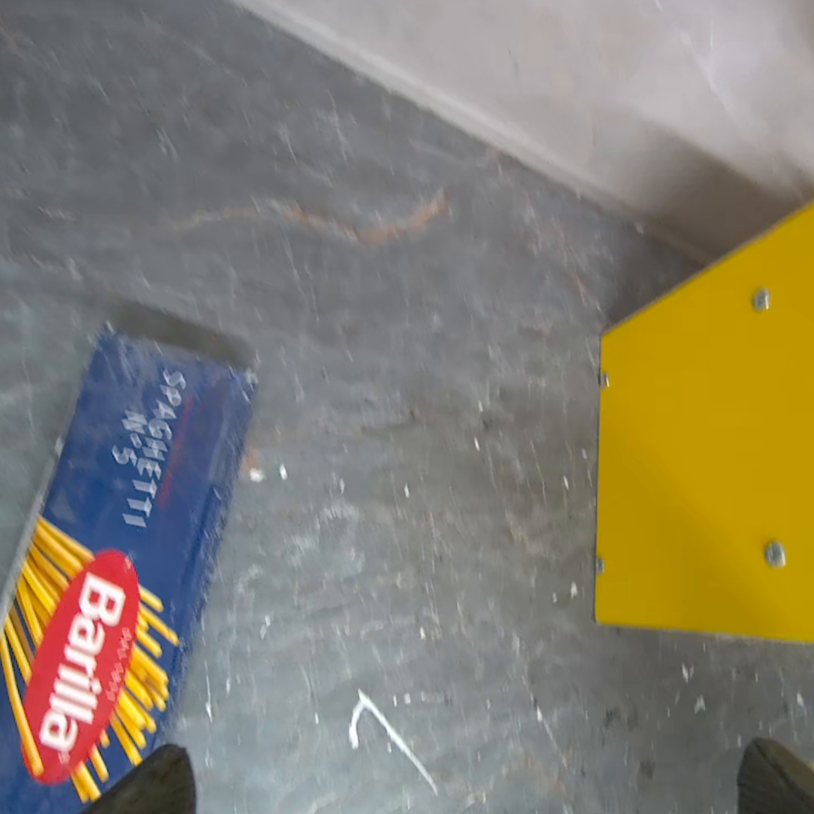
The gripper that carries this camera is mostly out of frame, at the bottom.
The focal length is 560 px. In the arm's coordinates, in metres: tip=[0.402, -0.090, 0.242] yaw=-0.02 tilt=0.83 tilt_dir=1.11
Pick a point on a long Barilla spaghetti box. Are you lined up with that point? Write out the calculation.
Long Barilla spaghetti box: at (89, 647)
Where the gripper would land if it went straight down: (280, 679)
Offset right in the image ≈ -0.081 m
Offset up in the image ≈ 0.017 m
Image right, in the arm's axes = (cos(yaw), sin(yaw)) = (cos(-0.02), sin(-0.02)) = (1.000, -0.020)
Image up, in the arm's axes = (-sin(yaw), cos(yaw)) = (0.020, 1.000)
Move = offset right * image right + offset up * image up = -0.081 * (1.000, -0.020) + 0.017 * (0.020, 1.000) = (-0.081, 0.019) m
Goal = tip + move = (0.402, -0.090) + (-0.081, 0.019) = (0.321, -0.071) m
Distance to move = sqrt((-0.081)^2 + 0.019^2) = 0.083 m
Lined up (within 0.02 m)? 0.083 >= 0.02, so no
